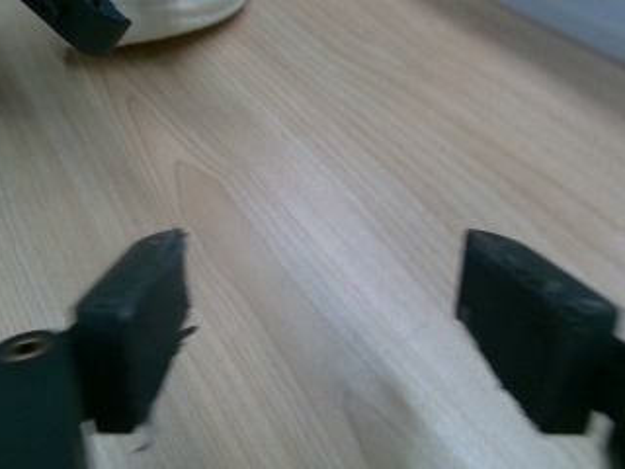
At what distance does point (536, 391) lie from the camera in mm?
73

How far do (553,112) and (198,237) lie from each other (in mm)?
179

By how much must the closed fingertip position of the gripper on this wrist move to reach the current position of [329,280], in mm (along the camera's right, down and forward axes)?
(4, 11, 53)

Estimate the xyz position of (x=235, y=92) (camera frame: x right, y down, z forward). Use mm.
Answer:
(-41, -75, 224)

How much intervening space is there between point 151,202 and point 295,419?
0.111 meters

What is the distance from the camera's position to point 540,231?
17.6 cm

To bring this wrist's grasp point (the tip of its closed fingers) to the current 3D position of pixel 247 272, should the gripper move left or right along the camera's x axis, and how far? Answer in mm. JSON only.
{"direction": "left", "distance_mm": 28}

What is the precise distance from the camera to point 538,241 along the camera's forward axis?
0.571 feet

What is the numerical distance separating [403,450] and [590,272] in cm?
9.9

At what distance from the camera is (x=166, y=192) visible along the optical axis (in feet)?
0.622

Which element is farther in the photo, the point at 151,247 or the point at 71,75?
the point at 71,75

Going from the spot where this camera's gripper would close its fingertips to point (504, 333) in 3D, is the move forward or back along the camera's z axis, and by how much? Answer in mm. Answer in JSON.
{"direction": "back", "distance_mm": 32}

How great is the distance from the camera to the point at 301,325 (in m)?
0.157

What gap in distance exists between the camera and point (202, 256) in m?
0.172

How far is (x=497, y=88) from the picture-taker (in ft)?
0.725

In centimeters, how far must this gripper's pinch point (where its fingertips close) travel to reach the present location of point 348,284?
5.5

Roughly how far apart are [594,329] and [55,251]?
7.36 inches

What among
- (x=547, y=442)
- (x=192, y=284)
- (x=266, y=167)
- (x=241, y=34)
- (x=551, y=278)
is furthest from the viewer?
(x=241, y=34)

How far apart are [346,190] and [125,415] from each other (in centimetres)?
13.9

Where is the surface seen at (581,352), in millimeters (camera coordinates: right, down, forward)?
(41, 18, 67)

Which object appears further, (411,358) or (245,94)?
(245,94)

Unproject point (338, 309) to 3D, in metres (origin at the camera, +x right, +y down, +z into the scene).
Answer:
(0.010, 0.028, 0.160)

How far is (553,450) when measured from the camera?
0.133 meters

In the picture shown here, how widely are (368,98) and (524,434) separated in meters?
0.161

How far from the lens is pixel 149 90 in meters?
0.226

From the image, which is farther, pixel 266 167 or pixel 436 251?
pixel 266 167

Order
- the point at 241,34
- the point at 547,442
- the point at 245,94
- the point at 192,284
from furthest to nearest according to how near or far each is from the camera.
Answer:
the point at 241,34, the point at 245,94, the point at 192,284, the point at 547,442
